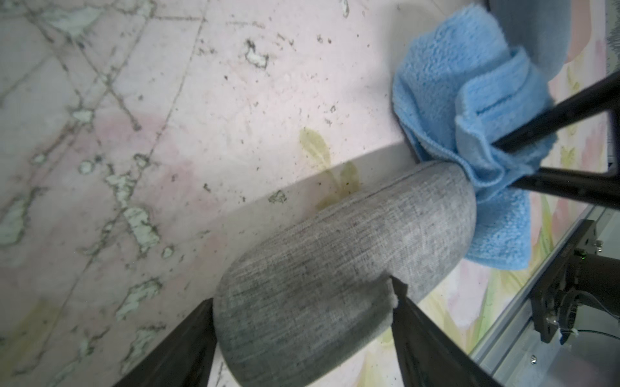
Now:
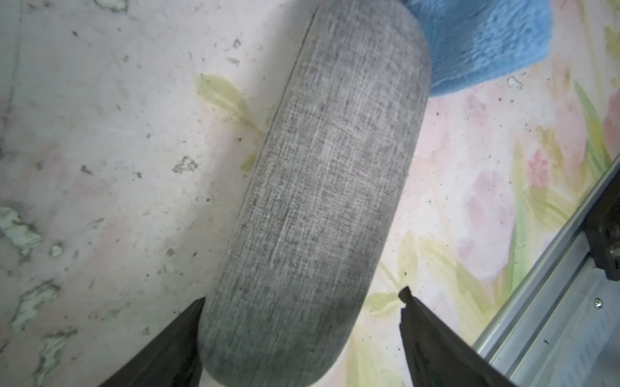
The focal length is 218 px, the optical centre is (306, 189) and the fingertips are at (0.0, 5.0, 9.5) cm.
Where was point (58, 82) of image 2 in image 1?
[205, 112]
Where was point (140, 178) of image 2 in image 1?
[244, 202]
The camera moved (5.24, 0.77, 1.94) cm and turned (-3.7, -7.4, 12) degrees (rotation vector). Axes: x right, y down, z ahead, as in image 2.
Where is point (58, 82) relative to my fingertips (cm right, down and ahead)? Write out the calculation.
Match in image 1: (205, 112)
Lens distortion: small
With the camera's turn undone = (205, 112) rotated by (3.7, 7.4, -12) degrees = (221, 120)
Shift in x = 221 − 58 = 163 px
Pixels from centre = 221 − 306 = -85 px
Depth = (focal length × move right − pixels from centre × move ahead) ÷ shift = (218 × 5.24 − (-85) × 1.94) ÷ 163 = (1142.32 − (-164.9)) ÷ 163 = 1307.22 ÷ 163 = 8.0 cm
Right of the camera ≈ -9.1 cm
Down from the camera ≈ -3.7 cm
Offset = (right, down, depth) − fingertips = (-9.1, -3.7, 8.0) − (0.0, 5.0, 9.5) = (-9.1, -8.7, -1.5) cm
Between the fingers? no
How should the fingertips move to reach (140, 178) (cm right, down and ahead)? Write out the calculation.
Match in image 1: (244, 202)
Lens distortion: small
With the camera's turn undone = (244, 202) rotated by (3.7, 7.4, -12) degrees = (276, 197)
Shift in x = 276 − 140 = 136 px
Pixels from centre = 276 − 306 = -30 px
Depth = (focal length × move right − pixels from centre × move ahead) ÷ shift = (218 × 5.24 − (-30) × 1.94) ÷ 136 = (1142.32 − (-58.2)) ÷ 136 = 1200.52 ÷ 136 = 8.8 cm
Right of the camera = (x − centre x) × depth ÷ focal length = (140 − 306) × 8.8 ÷ 218 = -6.7 cm
Down from the camera = (y − centre y) × depth ÷ focal length = (178 − 189) × 8.8 ÷ 218 = -0.4 cm
Offset = (right, down, depth) − fingertips = (-6.7, -0.4, 8.8) − (0.0, 5.0, 9.5) = (-6.7, -5.4, -0.7) cm
Between the fingers? no
